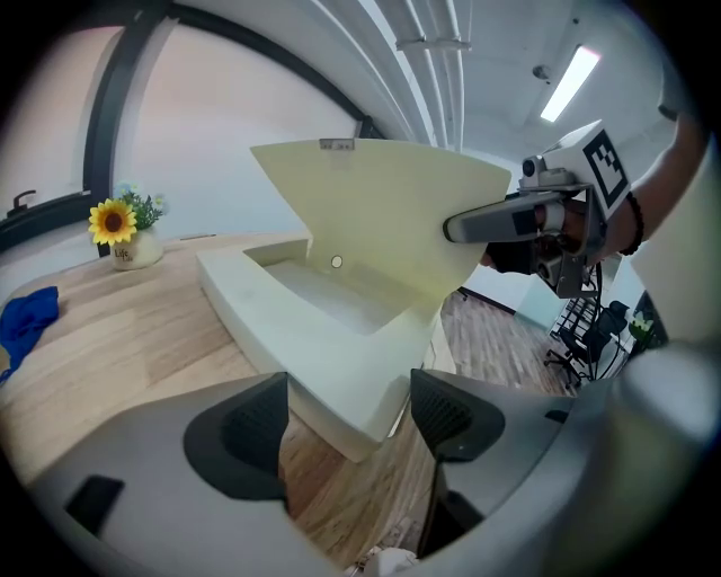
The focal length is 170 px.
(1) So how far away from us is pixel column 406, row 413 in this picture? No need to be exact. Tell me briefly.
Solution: Pixel column 406, row 413 appears at a camera distance of 14 centimetres.
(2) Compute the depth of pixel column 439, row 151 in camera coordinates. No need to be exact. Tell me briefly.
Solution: The distance from the camera to pixel column 439, row 151 is 11 centimetres.
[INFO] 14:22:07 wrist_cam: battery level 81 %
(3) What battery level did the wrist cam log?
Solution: 81 %
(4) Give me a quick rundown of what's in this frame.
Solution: A fisheye wrist view shows a pale box standing open on a wooden table, with a flower pot and some blue fabric off to the left. On the right, a person's arm is working a second gripper with a black and white marker on it. Behind that is an office area with a wood-look floor and a black chair.
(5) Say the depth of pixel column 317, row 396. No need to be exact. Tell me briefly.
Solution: The distance between the lens and pixel column 317, row 396 is 8 centimetres.
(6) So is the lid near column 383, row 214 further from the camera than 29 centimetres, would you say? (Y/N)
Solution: N
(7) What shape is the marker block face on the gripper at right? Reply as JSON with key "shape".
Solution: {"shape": "square"}
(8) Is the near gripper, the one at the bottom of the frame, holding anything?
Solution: It doesn't look like it's holding anything; its jaws are open near the corner of the pale box.
